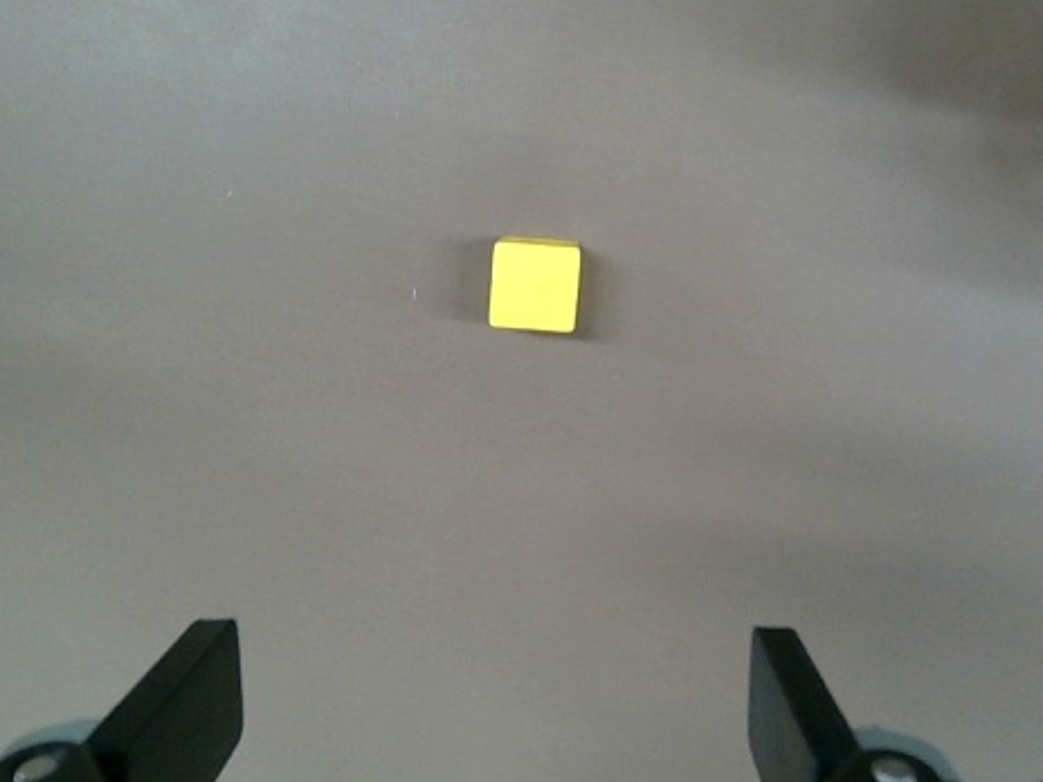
| the block width, estimated | 5.1 cm |
